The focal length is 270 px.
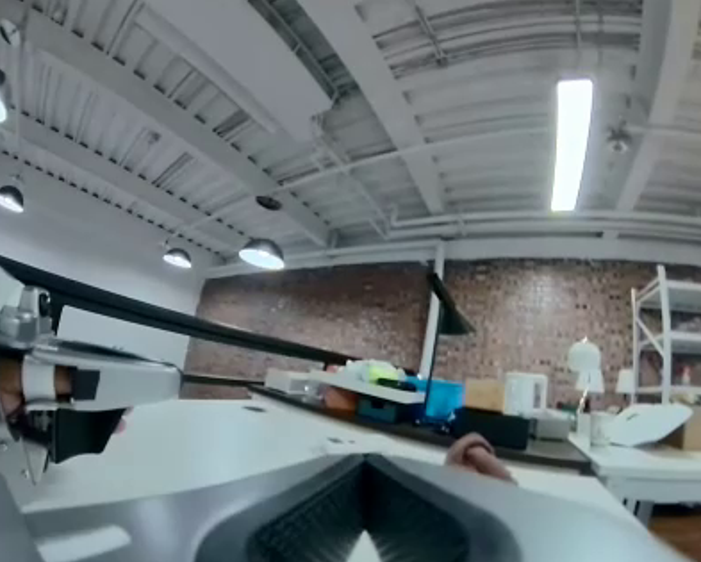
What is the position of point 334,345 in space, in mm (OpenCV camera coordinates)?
(-224, 868, 3578)

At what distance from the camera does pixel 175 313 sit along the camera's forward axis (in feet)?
3.016

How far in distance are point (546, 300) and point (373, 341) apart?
203.0 cm

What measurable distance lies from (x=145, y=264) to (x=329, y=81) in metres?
5.416

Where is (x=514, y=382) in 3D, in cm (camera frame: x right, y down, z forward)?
(74.3, 43.9, 103.0)

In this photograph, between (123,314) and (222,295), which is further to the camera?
(222,295)

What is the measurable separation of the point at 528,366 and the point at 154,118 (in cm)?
437.4

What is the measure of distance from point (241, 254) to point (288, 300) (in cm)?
153.8

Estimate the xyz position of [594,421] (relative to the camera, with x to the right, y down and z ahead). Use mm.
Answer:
(654, 350, 493)

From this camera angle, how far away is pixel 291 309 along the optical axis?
4.285 meters

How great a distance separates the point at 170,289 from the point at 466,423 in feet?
21.615

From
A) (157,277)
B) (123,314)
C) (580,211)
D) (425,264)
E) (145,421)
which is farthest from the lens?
(157,277)

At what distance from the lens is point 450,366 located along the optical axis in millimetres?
2653

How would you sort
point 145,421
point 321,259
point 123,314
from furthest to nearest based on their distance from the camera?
point 321,259 → point 123,314 → point 145,421

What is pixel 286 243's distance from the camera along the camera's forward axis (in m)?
5.088

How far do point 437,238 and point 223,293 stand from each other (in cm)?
462.8

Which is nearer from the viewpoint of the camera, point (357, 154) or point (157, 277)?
point (357, 154)

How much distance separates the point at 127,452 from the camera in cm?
22.1

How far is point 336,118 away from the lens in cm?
233.6

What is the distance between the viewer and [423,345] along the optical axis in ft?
9.565

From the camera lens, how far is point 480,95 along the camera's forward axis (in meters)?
1.797

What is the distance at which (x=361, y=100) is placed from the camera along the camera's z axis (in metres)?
2.122

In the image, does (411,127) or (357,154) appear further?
(357,154)
